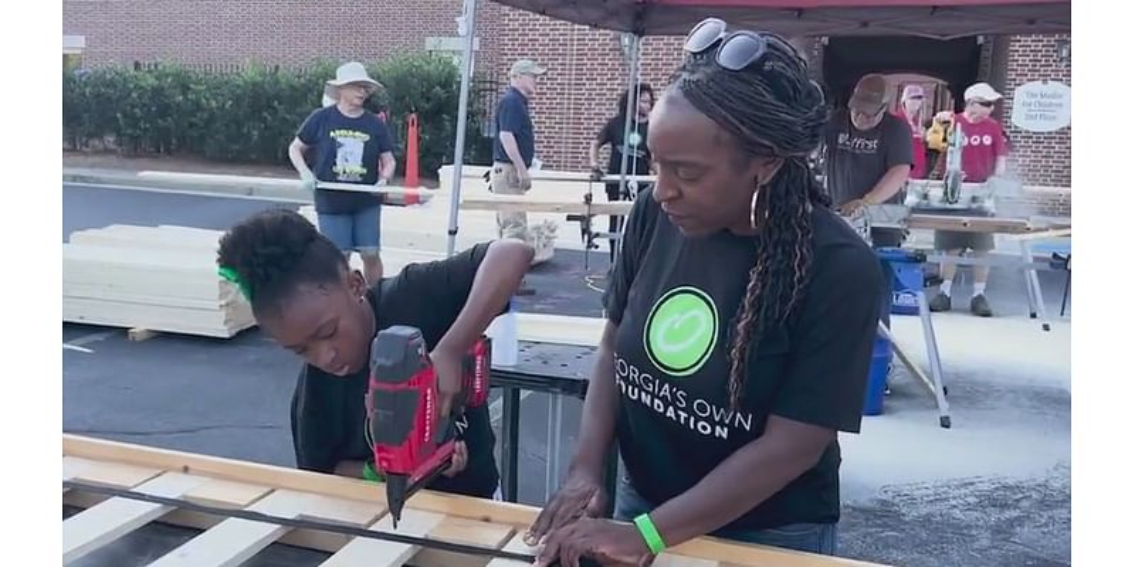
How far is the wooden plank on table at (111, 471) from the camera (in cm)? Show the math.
Edges: (63, 462), (159, 473)
Physical size ≈ 18.8 cm
Size in pixels = √((159 - 63)² + (473 - 462)²) = 97 px
Focal length ≈ 1100 px
Depth = focal length · physical size / size in pixels = 1100 · 18.8 / 97 = 213.2 cm
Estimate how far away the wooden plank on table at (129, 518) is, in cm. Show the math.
Edges: (64, 552), (203, 479)
Physical size ≈ 26.7 cm
Size in pixels = √((203 - 64)² + (552 - 479)²) = 157 px
Depth = focal length · physical size / size in pixels = 1100 · 26.7 / 157 = 187.1 cm
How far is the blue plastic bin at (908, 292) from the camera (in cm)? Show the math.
Edges: (909, 262), (908, 315)
Physical size ≈ 28.3 cm
Size in pixels = √((909 - 908)² + (315 - 262)²) = 53 px
Depth = focal length · physical size / size in pixels = 1100 · 28.3 / 53 = 587.4 cm
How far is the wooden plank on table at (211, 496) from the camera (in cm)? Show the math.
Edges: (137, 488), (266, 494)
Physical size ≈ 23.5 cm
Size in pixels = √((266 - 137)² + (494 - 488)²) = 129 px
Depth = focal length · physical size / size in pixels = 1100 · 23.5 / 129 = 200.4 cm
